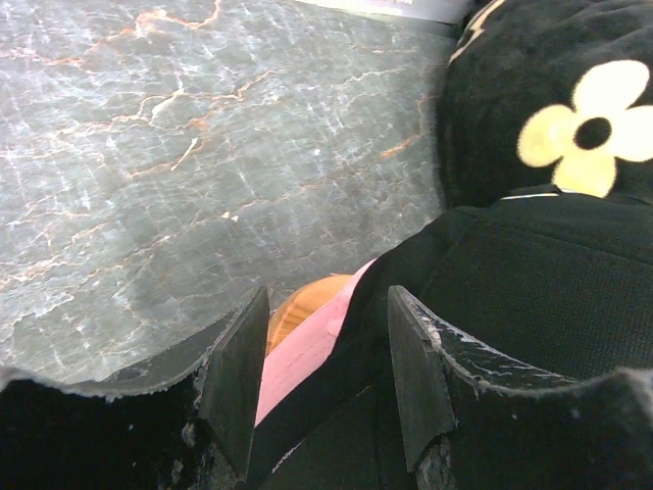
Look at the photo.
- distance pixel [306, 226] and pixel [39, 313]
In inches, please.
- 7.5 in
- Tell which is farther away: pixel [544, 149] or pixel [99, 449].
- pixel [544, 149]
- How far into the scene is pixel [108, 184], counting from the camera (inches)?
- 10.1 in
